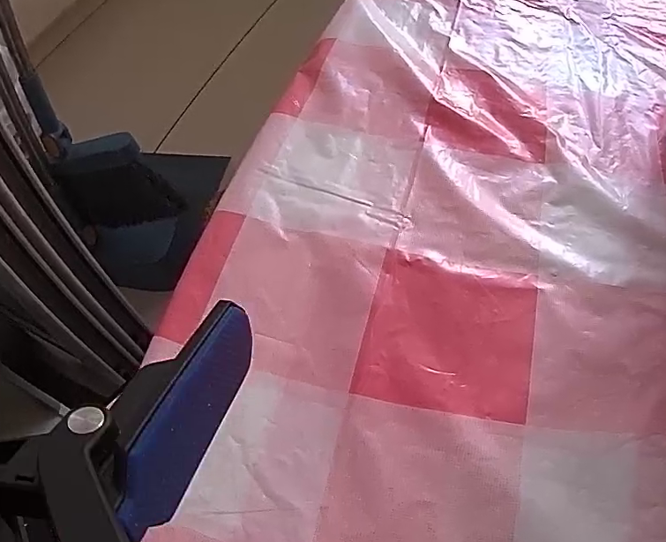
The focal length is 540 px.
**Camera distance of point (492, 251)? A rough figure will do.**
Roughly 19cm from the viewpoint.

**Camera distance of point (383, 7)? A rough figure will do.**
Roughly 28cm from the viewpoint.

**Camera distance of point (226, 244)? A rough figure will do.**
Roughly 20cm from the viewpoint.

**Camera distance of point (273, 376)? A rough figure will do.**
Roughly 17cm from the viewpoint.

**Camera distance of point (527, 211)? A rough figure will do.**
Roughly 20cm from the viewpoint.

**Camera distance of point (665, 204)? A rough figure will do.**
Roughly 19cm from the viewpoint.

